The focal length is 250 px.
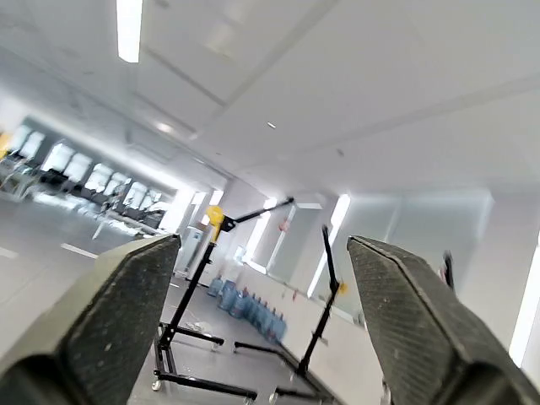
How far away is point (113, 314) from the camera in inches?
2.57

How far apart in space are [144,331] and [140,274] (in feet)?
0.056

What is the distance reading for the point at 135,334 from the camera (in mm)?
72

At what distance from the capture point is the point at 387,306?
76mm

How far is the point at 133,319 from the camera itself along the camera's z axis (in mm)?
71

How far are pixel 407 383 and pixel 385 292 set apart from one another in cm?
2.4

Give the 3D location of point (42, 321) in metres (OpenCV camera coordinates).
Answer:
(-0.054, 0.024, 0.060)

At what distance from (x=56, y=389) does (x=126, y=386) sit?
0.066 feet

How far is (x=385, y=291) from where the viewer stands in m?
0.075

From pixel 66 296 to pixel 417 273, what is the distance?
3.46 inches

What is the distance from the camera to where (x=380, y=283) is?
7.7cm

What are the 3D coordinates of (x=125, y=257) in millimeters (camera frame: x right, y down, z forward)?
(-40, 10, 71)

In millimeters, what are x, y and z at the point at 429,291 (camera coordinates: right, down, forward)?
(39, 17, 62)

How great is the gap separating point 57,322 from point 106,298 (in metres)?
0.011

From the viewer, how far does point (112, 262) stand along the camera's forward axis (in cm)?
6.9

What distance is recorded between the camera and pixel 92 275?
0.219ft

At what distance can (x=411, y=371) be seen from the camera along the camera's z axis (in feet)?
0.217
